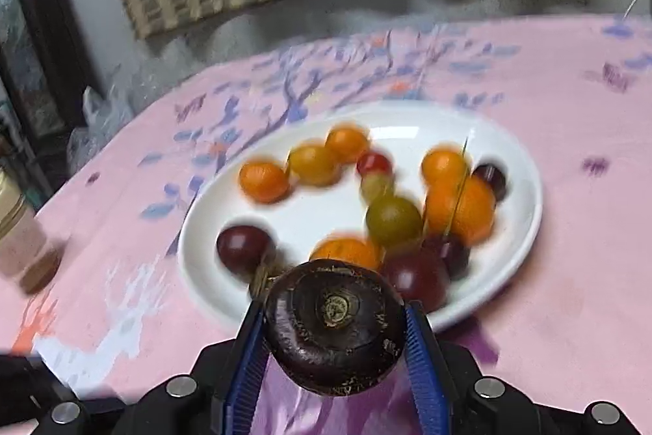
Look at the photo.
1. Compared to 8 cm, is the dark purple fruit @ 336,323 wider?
Nope
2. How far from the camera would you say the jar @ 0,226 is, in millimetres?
295 mm
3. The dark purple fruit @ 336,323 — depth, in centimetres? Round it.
11 cm
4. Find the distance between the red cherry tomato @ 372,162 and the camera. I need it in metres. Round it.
0.30 m
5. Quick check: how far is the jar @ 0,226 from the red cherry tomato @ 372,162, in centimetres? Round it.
37 cm
